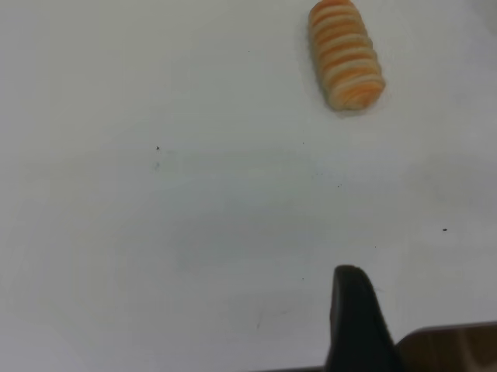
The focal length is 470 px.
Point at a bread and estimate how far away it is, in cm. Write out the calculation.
Location: (347, 66)
Opposite edges: (316, 62), (372, 45)
Size in the image = sqrt((372 - 316)^2 + (62 - 45)^2) = 59 px
Actual size: about 6.2 cm
Distance from the camera = focal length * actual size / size in the image = 470 * 6.2 / 59 = 49.4 cm
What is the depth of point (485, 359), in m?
0.41
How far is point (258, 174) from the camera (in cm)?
49.4
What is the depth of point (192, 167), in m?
0.50
